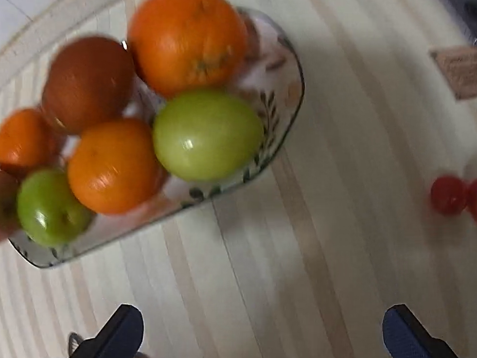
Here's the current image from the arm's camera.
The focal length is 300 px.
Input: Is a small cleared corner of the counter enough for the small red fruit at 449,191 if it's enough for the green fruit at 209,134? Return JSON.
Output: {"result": "yes"}
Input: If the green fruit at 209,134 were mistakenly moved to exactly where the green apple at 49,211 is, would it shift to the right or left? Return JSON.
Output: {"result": "left"}
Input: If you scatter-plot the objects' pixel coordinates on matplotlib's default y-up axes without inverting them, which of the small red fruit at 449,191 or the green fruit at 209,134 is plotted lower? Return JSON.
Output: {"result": "the green fruit"}
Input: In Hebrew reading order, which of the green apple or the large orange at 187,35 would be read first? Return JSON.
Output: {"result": "the large orange"}
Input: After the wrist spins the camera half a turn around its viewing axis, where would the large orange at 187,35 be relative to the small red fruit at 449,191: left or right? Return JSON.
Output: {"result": "right"}
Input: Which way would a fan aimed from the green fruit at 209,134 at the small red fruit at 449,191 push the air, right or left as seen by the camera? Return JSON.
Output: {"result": "right"}
